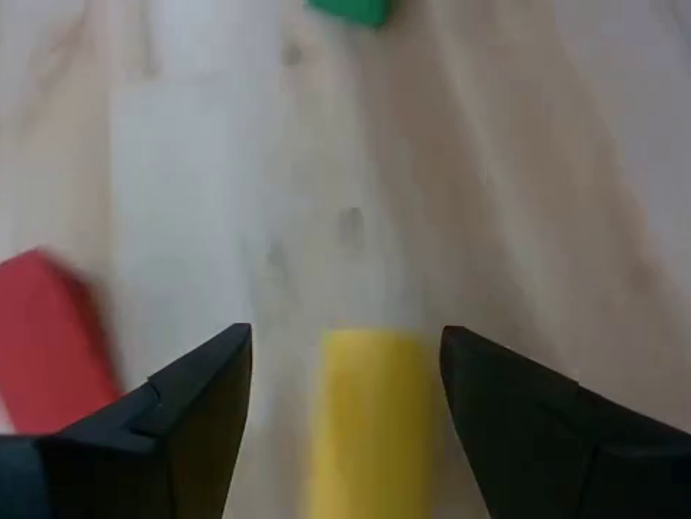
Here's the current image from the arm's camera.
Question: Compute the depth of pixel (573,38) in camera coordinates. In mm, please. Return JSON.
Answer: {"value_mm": 190}

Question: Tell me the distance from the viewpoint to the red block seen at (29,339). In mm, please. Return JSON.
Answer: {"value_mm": 122}

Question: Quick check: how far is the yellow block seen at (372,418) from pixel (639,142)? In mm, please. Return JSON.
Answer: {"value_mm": 141}

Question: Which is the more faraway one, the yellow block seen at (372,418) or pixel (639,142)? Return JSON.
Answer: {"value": "pixel (639,142)"}

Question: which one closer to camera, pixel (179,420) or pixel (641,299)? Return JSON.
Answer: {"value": "pixel (179,420)"}

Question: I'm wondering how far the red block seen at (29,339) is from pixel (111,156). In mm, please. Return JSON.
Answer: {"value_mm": 73}

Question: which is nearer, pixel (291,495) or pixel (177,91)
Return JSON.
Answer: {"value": "pixel (291,495)"}

